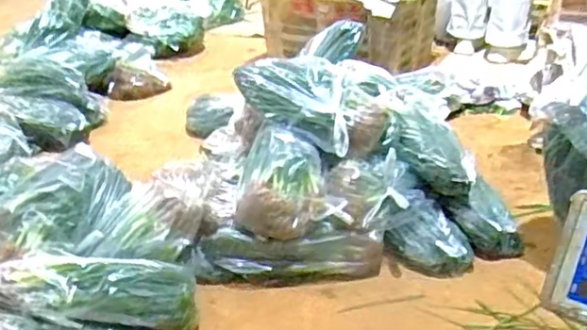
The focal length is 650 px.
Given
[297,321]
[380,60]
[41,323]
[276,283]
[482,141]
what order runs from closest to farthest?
[41,323] → [297,321] → [276,283] → [482,141] → [380,60]

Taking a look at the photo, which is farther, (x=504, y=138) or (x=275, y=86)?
(x=504, y=138)

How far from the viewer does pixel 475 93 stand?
2.278m

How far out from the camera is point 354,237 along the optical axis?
1.439 metres

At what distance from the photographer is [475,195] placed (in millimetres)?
1587

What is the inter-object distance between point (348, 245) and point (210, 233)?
307 mm

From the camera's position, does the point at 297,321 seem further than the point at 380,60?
No

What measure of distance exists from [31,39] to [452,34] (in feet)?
5.628

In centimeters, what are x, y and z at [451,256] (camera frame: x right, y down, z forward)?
(35.9, 20.9, 147.8)

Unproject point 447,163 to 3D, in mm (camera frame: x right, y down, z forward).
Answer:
(362, -3, 1530)

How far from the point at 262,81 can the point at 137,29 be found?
1431 mm

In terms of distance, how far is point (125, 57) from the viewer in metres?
2.460

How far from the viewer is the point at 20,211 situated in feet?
4.490

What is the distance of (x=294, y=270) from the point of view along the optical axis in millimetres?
1481

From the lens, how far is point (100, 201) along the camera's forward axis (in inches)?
57.86

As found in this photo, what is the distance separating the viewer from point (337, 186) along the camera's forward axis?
1.473 meters

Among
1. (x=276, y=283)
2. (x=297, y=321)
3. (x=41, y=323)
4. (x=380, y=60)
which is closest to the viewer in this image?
(x=41, y=323)

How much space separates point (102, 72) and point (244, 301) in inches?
52.30

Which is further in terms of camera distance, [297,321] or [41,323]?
[297,321]

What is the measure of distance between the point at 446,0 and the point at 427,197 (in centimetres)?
150.4

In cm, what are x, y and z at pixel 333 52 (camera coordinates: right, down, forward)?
(13.0, -36.6, 211.7)

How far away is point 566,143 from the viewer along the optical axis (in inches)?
54.02

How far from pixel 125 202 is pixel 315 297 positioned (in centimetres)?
48.9
